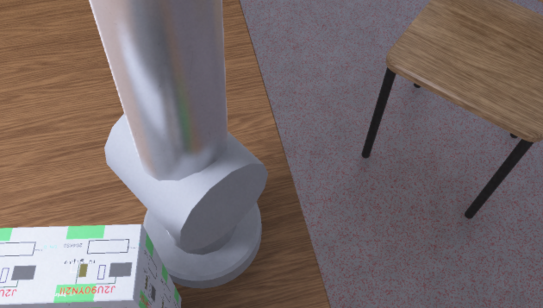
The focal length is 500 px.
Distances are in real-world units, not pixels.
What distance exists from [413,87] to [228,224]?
4.895ft

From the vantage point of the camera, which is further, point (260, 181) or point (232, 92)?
point (232, 92)

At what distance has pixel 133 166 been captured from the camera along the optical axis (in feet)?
1.441

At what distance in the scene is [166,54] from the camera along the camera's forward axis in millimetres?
301

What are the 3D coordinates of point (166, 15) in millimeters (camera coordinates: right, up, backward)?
(-58, 76, -278)

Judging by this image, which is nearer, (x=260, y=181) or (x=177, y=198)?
(x=177, y=198)

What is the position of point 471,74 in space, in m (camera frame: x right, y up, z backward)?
(0.508, 0.202, -1.253)

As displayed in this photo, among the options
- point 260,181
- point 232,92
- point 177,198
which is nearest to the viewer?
point 177,198

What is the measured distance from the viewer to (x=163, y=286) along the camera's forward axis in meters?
0.464

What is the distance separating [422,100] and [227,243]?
55.26 inches

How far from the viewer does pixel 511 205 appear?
5.136ft

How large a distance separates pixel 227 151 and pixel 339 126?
4.370 feet

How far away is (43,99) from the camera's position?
715 mm

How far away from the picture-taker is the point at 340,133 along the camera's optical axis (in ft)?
5.625

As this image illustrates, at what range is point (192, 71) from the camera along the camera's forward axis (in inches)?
12.60

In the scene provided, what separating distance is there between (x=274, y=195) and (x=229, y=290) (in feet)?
0.438

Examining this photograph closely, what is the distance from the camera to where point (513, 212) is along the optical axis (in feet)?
5.093
